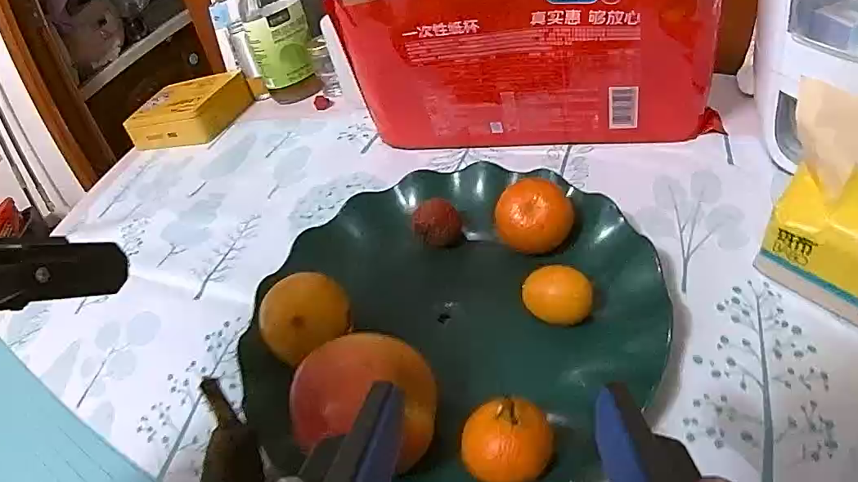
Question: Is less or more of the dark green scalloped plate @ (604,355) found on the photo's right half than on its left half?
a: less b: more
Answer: b

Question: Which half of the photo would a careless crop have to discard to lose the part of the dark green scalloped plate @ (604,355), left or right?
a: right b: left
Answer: a

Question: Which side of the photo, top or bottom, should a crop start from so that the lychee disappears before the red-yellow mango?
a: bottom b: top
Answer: b

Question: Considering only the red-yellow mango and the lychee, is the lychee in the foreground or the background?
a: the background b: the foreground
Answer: a

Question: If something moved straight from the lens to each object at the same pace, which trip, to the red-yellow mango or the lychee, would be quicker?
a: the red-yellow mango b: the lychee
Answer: a

